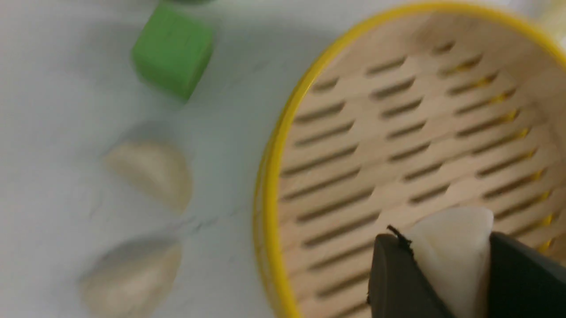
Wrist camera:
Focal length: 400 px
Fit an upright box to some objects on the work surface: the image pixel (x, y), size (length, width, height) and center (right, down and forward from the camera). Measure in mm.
green block: [172, 52], [40, 39, 36], [-69, -65, 261] mm

